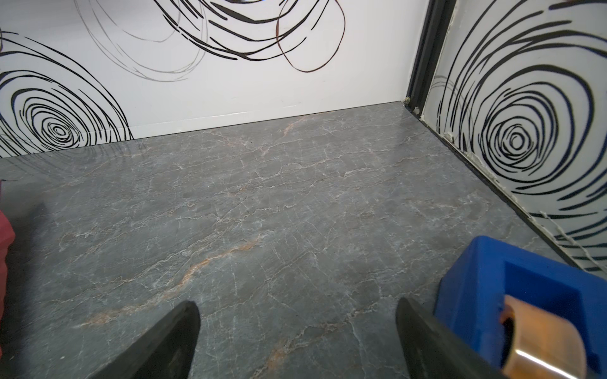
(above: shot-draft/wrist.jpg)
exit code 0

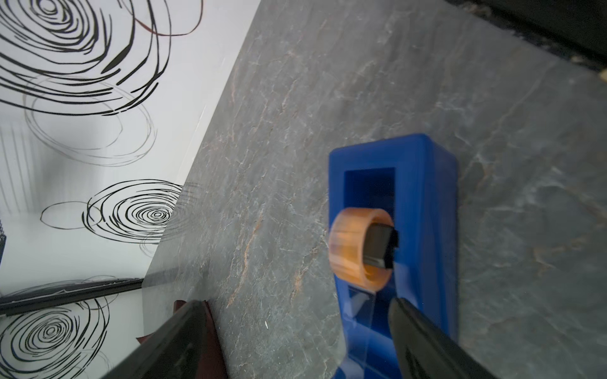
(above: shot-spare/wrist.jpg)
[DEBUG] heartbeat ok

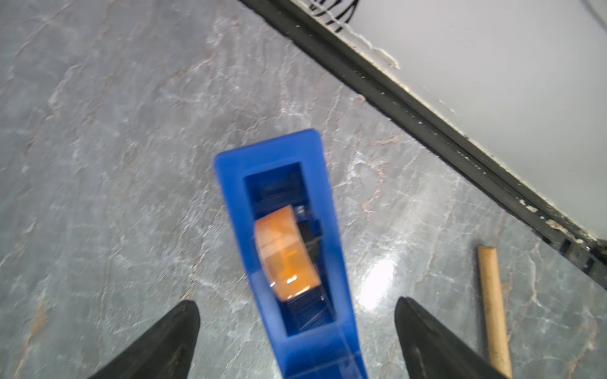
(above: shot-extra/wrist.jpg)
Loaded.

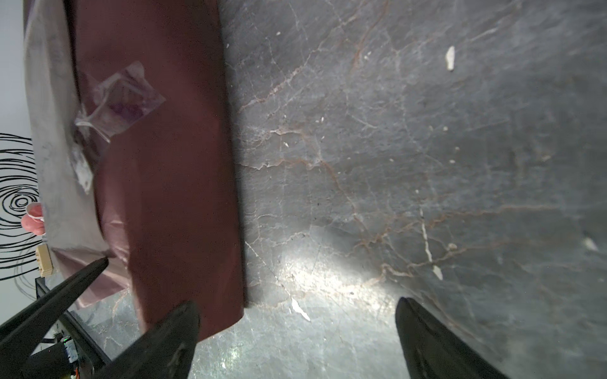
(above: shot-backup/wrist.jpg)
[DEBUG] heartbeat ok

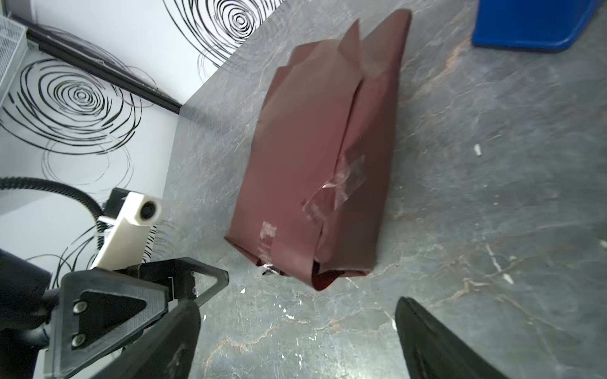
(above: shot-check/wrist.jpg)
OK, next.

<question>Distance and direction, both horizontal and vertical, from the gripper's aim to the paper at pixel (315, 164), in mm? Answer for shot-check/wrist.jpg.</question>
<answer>The horizontal and vertical correction to target the paper at pixel (315, 164) is 13 millimetres to the right and 30 millimetres up.</answer>
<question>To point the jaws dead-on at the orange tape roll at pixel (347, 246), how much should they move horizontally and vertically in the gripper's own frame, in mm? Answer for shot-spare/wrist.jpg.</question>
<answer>The alignment correction needed for the orange tape roll at pixel (347, 246) in the tool frame is 26 millimetres to the right and 13 millimetres up.</answer>
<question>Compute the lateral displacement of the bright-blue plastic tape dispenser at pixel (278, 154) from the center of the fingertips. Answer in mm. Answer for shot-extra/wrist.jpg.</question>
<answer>I need to move sideways to line up with the bright-blue plastic tape dispenser at pixel (278, 154), and the move is 11 millimetres to the left.</answer>
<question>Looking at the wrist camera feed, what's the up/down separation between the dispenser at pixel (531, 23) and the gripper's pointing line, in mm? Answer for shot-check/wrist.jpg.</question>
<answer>In the tool frame, the up-or-down offset from the tool line to the dispenser at pixel (531, 23) is 117 millimetres up.</answer>
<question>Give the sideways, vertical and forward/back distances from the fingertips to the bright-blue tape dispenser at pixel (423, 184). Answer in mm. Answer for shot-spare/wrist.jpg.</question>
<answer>Using the gripper's own axes, the move from the fingertips to the bright-blue tape dispenser at pixel (423, 184) is 57 millimetres to the right, 46 millimetres up and 26 millimetres forward.</answer>
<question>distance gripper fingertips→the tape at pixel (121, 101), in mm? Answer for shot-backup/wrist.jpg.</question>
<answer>The tape at pixel (121, 101) sits 125 millimetres from the gripper's fingertips.</answer>
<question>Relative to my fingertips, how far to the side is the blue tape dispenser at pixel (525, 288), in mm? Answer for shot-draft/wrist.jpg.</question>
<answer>The side-to-side move that centers the gripper on the blue tape dispenser at pixel (525, 288) is 131 millimetres to the right.</answer>
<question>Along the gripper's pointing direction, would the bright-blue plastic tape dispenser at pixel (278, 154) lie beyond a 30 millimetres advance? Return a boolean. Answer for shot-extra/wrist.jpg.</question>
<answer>true</answer>
